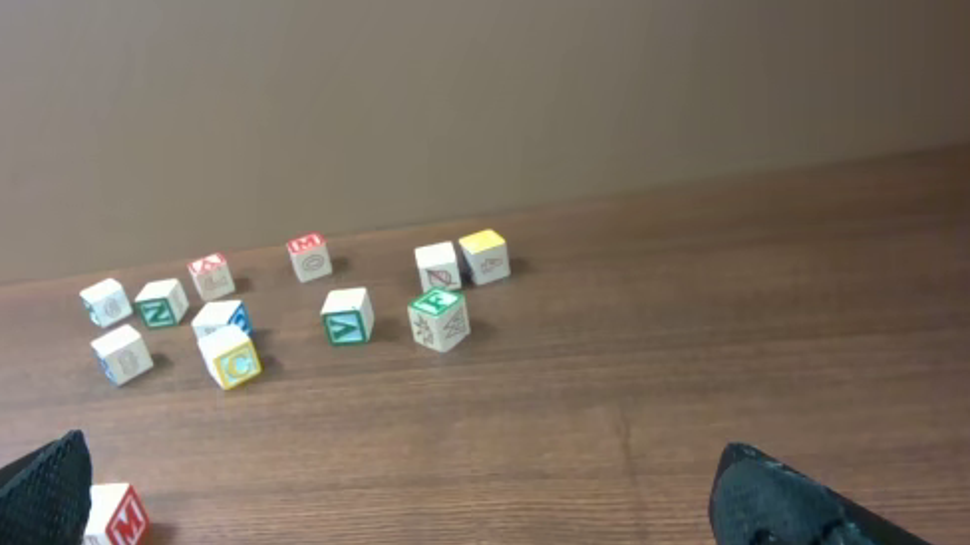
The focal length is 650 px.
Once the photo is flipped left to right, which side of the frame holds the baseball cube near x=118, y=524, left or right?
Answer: right
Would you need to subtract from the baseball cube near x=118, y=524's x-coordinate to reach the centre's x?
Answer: no
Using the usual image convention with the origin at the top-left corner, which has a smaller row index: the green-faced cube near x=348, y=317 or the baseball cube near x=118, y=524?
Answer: the green-faced cube
